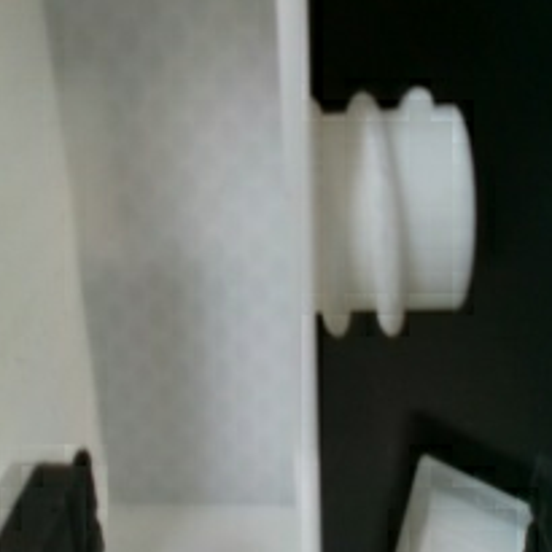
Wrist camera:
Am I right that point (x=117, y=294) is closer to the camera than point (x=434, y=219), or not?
no
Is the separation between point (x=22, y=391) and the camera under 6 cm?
no
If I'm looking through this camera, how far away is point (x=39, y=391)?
9.8 cm
